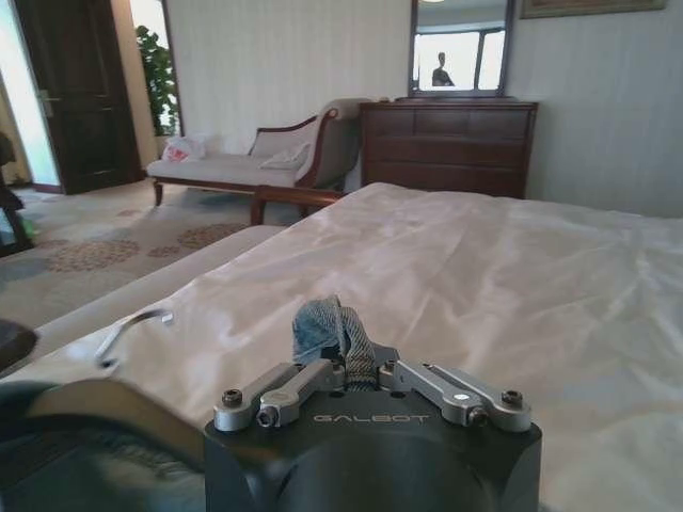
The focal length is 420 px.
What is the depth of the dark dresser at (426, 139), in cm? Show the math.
Actual span: about 113.3 cm
Edge pixels: (362, 134), (530, 149)
Apparent span = sqrt((530 - 362)^2 + (149 - 134)^2) = 169 px
Depth = focal length * actual span / apparent span = 420 * 113.3 / 169 = 281.6 cm
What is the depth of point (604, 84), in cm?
272.6
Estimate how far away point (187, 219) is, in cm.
339.9
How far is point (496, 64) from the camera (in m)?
2.916
